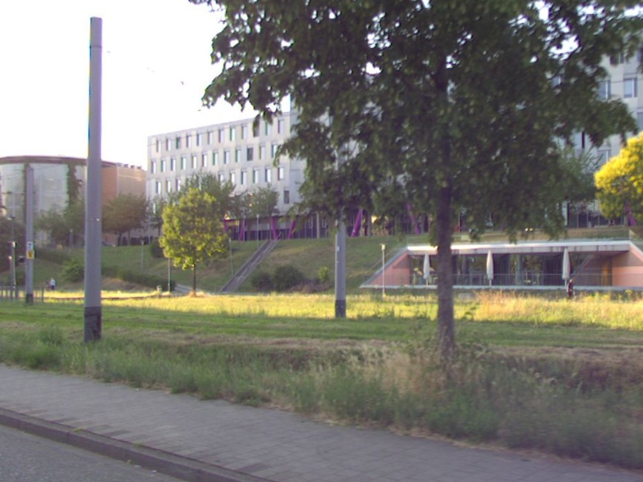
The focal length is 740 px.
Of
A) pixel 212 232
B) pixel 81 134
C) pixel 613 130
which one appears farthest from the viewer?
pixel 212 232

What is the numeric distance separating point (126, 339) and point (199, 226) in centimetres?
5022

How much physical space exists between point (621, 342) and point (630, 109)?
791cm

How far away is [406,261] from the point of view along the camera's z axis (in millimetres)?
77381

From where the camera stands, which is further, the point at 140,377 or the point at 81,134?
the point at 81,134

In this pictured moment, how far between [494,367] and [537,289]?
54342 mm

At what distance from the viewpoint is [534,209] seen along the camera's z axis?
7.93m

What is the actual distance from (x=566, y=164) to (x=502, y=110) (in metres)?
1.20

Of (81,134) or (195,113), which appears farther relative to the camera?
(81,134)

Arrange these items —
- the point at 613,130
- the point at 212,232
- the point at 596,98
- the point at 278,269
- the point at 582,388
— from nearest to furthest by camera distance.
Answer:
the point at 596,98 → the point at 613,130 → the point at 582,388 → the point at 212,232 → the point at 278,269

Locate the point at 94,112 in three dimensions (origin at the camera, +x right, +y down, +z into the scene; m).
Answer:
(-4.60, -2.54, 15.46)

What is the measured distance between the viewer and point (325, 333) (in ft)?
52.4

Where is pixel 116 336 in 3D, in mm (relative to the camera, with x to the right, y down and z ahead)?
(-4290, 1965, 15826)

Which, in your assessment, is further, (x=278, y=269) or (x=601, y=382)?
(x=278, y=269)

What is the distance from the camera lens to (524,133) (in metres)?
6.94

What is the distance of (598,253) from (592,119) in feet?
208

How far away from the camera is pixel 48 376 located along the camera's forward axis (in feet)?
35.1

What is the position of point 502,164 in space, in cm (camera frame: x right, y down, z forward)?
(214, -88, 863)

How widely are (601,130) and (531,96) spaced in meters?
1.40

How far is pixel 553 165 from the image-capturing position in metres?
6.83

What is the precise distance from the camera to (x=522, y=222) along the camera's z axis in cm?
724

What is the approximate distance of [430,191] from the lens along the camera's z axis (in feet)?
27.6

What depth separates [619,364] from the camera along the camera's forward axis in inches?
398
